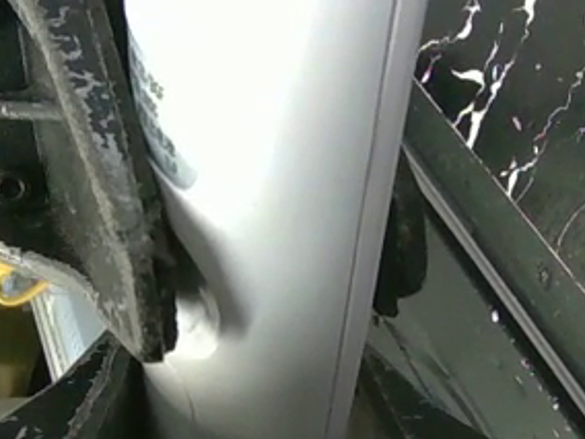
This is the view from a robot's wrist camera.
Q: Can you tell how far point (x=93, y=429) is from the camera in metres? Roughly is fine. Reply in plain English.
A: The image puts point (x=93, y=429) at a depth of 0.10 metres.
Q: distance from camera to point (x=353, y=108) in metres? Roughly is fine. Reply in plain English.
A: Point (x=353, y=108) lies at roughly 0.07 metres from the camera.
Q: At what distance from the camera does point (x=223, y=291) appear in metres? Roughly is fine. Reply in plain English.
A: From where the picture was taken, point (x=223, y=291) is about 0.09 metres away.
